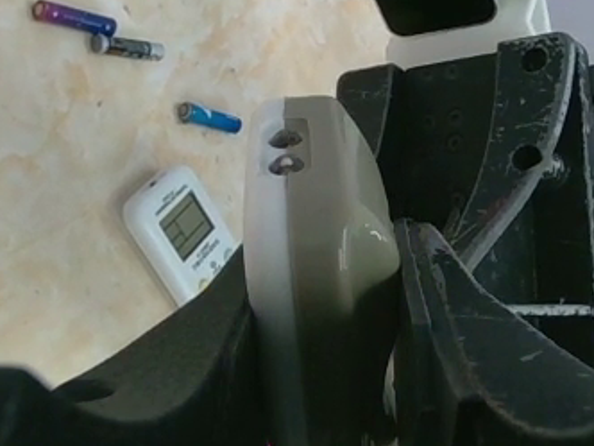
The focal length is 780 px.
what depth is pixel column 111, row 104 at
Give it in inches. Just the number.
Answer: 16.1
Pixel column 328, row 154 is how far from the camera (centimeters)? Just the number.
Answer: 11.2
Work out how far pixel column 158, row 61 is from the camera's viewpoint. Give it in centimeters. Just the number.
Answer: 43.6
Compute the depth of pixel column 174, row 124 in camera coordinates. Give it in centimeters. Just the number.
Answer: 44.1
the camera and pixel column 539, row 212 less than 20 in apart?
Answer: Yes.
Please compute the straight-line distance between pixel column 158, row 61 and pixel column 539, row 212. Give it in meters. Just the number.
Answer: 0.281
